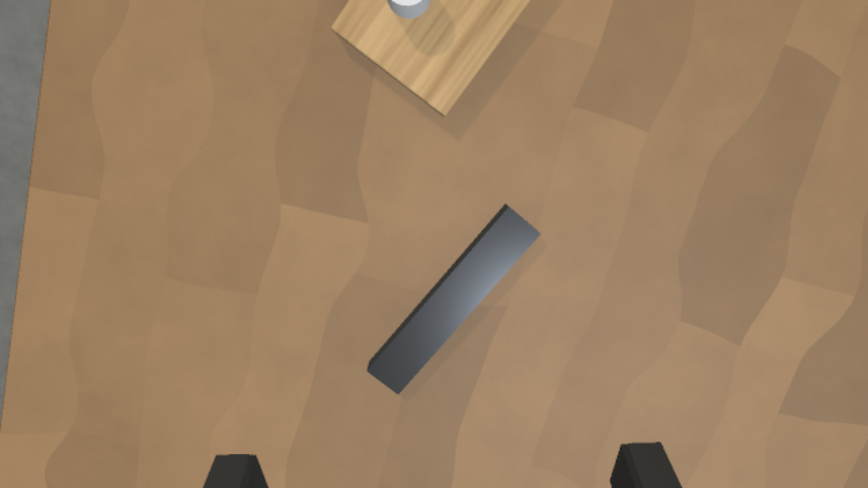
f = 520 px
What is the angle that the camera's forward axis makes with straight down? 12 degrees
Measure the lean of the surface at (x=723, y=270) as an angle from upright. 90 degrees
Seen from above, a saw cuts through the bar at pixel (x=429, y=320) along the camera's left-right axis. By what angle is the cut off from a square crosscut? 43 degrees
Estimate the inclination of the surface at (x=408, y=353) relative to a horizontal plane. 0 degrees
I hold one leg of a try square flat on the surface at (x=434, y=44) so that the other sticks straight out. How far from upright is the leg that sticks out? 0 degrees
